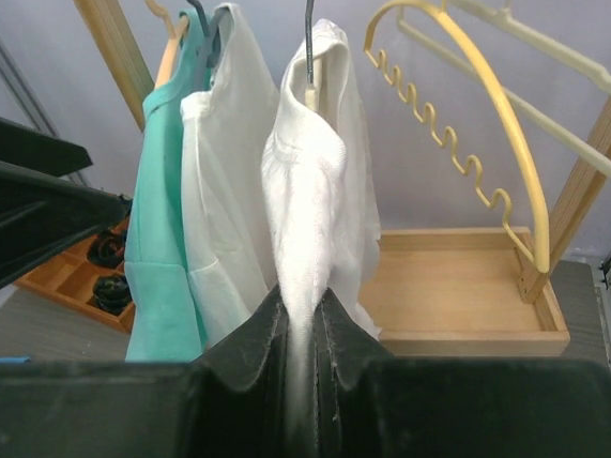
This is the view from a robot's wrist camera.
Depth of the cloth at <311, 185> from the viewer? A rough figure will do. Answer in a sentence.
The cloth at <311, 185> appears at a camera distance of 15 centimetres.

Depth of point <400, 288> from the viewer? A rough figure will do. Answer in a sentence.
Point <400, 288> appears at a camera distance of 76 centimetres.

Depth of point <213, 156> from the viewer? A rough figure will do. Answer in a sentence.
Point <213, 156> appears at a camera distance of 33 centimetres.

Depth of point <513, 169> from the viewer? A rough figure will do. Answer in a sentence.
Point <513, 169> appears at a camera distance of 71 centimetres.

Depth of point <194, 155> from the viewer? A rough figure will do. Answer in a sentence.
Point <194, 155> appears at a camera distance of 35 centimetres.

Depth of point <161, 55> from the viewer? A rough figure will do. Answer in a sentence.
Point <161, 55> appears at a camera distance of 75 centimetres.

